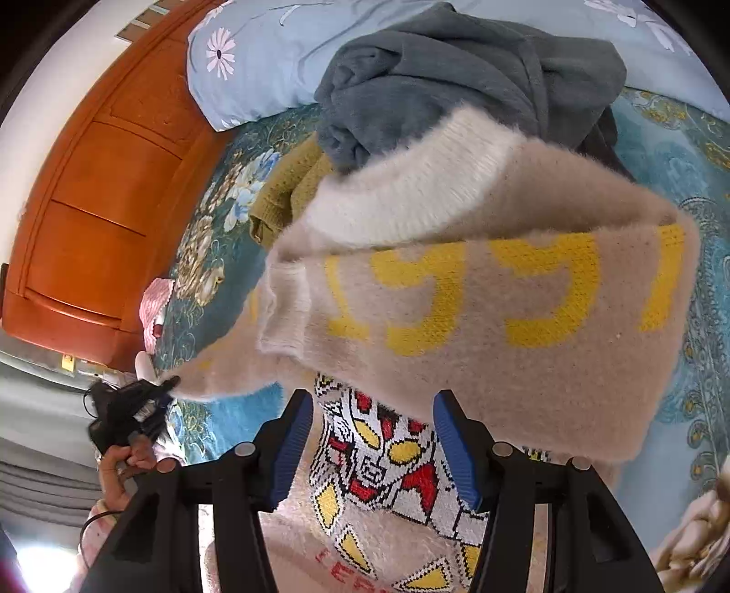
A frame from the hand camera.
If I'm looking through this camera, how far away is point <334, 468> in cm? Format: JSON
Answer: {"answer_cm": 22.5}
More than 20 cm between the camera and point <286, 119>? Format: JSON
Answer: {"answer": true}
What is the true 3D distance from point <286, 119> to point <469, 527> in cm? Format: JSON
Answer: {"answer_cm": 72.4}
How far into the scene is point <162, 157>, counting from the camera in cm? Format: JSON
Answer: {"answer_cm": 54.9}
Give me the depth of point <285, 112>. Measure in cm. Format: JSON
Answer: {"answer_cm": 50.0}
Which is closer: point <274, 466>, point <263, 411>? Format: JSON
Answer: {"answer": "point <274, 466>"}
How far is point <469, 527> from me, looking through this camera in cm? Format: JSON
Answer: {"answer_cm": 14.9}
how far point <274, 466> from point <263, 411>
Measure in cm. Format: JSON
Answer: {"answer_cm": 25.6}
